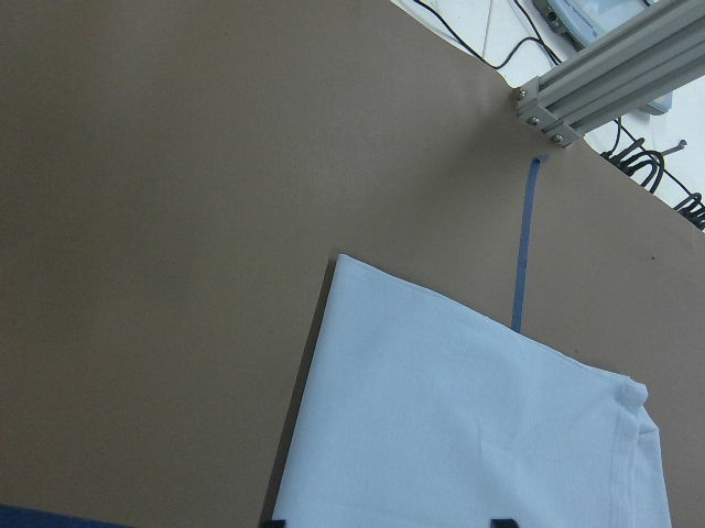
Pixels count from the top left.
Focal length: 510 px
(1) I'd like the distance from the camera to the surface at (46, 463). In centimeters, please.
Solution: 22.6 centimeters.
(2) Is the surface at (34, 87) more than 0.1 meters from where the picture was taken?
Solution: Yes.
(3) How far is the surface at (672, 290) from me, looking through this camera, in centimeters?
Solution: 54.0 centimeters.
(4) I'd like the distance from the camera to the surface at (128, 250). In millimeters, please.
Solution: 265 millimeters.
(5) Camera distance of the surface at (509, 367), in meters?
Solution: 0.388 meters.
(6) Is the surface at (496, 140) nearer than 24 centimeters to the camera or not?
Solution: No.
